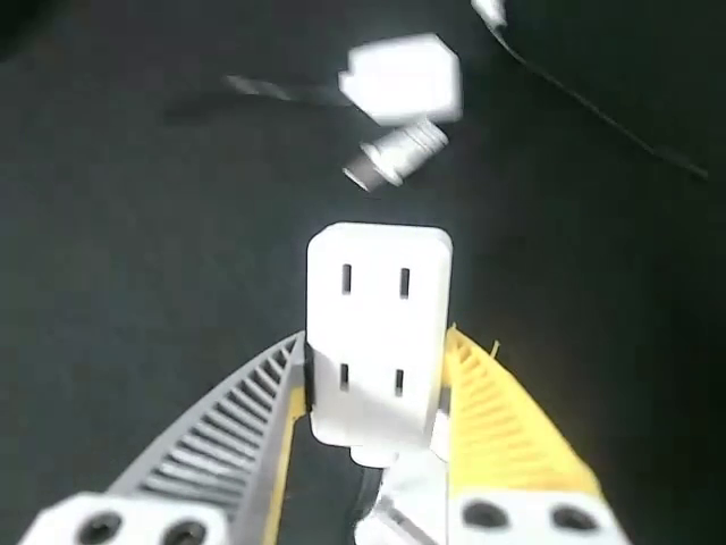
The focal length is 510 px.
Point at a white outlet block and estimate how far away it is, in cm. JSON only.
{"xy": [377, 308], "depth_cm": 12.2}
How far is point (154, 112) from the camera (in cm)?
33.7
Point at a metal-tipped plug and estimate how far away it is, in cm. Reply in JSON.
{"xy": [397, 154], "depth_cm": 29.3}
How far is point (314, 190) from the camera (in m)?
0.307
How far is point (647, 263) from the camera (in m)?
0.260
